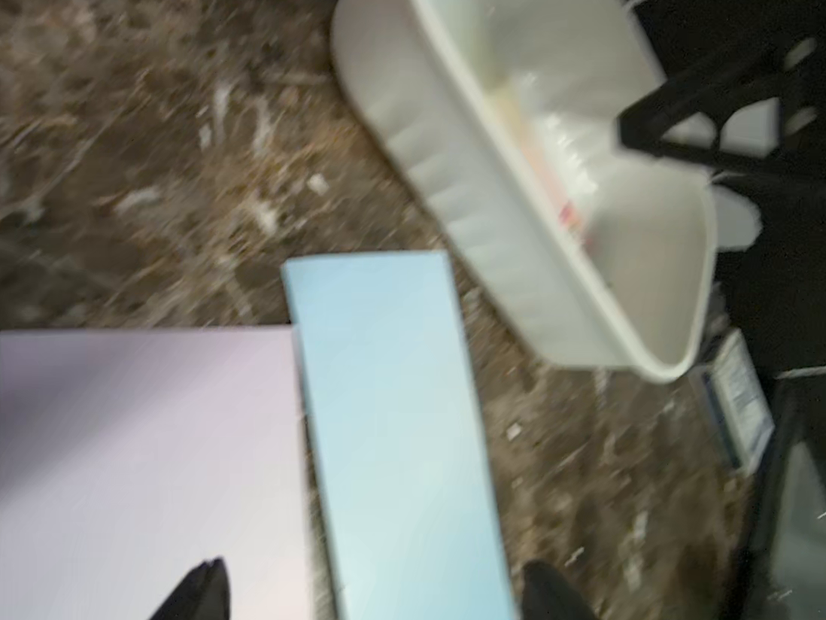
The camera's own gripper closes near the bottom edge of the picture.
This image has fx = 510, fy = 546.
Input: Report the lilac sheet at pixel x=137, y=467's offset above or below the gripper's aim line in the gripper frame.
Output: down: 0.027 m
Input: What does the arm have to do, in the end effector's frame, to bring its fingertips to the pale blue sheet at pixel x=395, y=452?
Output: right: 0.014 m, down: 0.067 m, forward: 0.105 m
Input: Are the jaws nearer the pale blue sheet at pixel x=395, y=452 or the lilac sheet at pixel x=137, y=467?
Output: lilac sheet
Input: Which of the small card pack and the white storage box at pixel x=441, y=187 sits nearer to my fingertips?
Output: white storage box
